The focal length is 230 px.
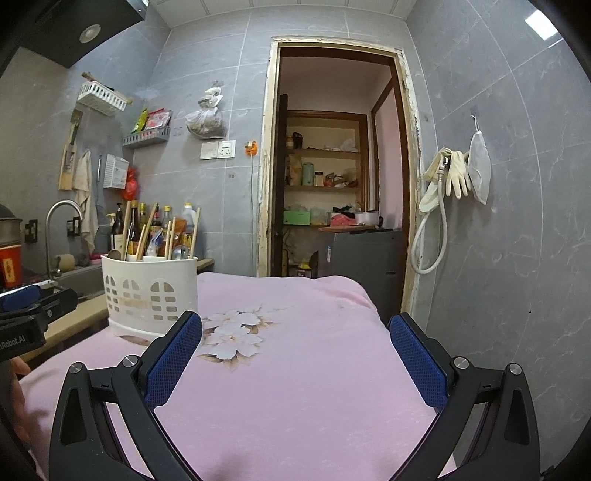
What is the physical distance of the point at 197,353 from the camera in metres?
0.270

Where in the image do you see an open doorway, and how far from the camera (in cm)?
(332, 192), 227.5 cm

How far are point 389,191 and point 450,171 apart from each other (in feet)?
3.468

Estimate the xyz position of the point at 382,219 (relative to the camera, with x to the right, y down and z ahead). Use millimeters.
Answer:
(776, -241, 1865)

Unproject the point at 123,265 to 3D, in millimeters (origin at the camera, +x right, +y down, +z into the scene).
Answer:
(-240, 26, 256)

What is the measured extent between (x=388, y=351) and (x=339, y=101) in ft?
8.085

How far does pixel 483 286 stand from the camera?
1.943 feet

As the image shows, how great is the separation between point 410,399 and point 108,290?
440 mm

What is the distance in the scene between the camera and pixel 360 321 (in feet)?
1.273

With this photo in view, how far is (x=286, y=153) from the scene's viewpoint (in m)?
2.157

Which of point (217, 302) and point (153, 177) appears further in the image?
point (153, 177)

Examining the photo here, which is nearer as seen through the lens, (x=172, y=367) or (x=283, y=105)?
(x=172, y=367)

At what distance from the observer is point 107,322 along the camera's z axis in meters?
0.336

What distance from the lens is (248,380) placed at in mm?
229

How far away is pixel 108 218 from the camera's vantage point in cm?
82.2

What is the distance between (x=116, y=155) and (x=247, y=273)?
92.4cm

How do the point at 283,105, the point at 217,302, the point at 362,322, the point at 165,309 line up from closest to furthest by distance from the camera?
the point at 165,309
the point at 362,322
the point at 217,302
the point at 283,105

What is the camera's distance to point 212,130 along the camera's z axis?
34.54 inches

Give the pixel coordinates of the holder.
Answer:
[149, 289]
